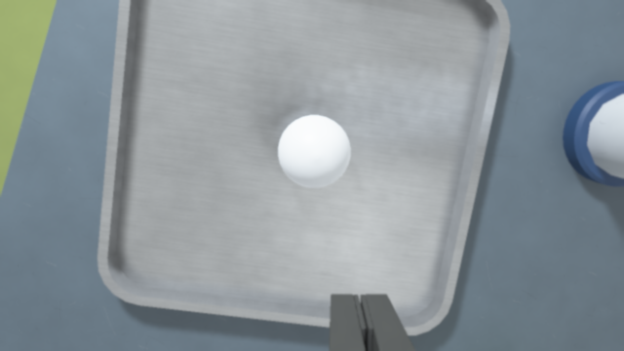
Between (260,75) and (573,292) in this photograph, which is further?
(573,292)

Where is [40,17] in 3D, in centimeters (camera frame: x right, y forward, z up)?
(-57.7, 102.5, 33.6)

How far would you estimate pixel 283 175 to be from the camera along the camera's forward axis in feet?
1.346

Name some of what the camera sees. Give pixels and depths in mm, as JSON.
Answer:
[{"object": "ball", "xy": [314, 151], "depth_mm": 351}, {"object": "tray", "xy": [228, 184], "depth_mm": 409}]

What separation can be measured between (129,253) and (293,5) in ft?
0.817

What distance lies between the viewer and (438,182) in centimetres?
42.0

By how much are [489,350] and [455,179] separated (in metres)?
0.170

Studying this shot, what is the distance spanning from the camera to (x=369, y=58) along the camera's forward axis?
0.397 m

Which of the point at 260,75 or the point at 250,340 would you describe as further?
the point at 250,340

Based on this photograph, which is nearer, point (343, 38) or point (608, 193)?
point (343, 38)

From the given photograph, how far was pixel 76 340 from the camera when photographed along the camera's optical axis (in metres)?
0.428

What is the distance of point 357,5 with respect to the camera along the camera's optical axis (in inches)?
15.33

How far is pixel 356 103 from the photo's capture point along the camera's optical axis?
0.403m

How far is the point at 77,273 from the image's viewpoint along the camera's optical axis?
417 mm

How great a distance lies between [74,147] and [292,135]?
0.185 metres

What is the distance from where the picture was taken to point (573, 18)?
40.5 centimetres

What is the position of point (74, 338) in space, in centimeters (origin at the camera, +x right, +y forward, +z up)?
(-21.0, 42.8, -14.5)

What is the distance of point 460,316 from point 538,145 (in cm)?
17.0
